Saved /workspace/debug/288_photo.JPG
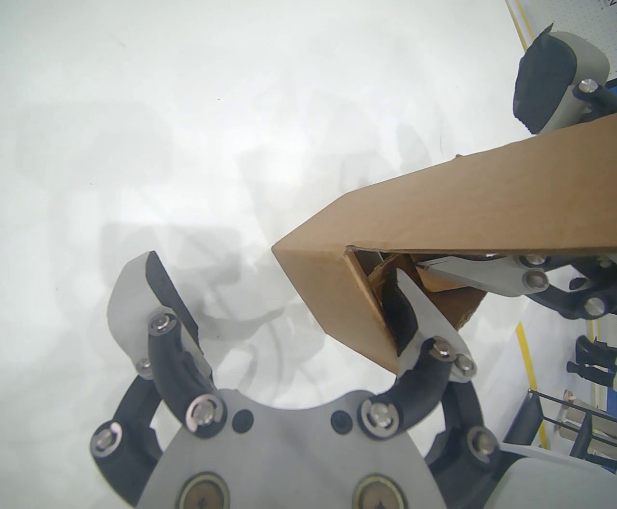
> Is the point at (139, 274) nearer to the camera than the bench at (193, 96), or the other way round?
the point at (139, 274)
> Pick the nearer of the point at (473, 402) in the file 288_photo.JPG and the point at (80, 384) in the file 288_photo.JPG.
the point at (473, 402) in the file 288_photo.JPG
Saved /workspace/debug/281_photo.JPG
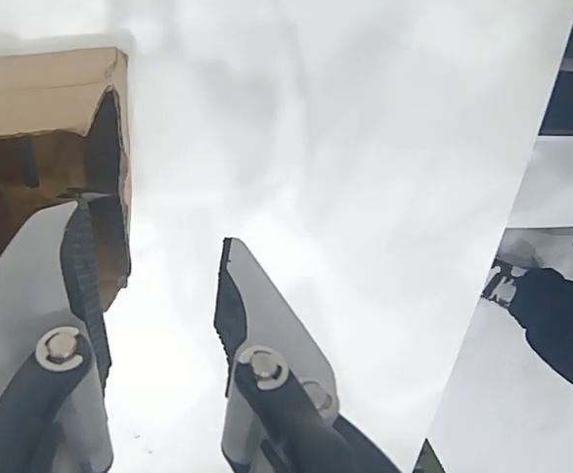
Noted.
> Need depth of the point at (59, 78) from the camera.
approx. 0.16 m
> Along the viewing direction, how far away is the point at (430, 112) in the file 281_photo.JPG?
approx. 0.29 m
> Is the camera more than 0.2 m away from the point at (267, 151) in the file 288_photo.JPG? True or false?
false
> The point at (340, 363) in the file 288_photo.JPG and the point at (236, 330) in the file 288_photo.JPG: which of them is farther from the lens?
the point at (340, 363) in the file 288_photo.JPG
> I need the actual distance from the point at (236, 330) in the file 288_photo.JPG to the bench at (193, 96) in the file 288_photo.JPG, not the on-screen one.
approx. 0.14 m
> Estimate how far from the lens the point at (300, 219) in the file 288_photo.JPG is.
approx. 0.16 m
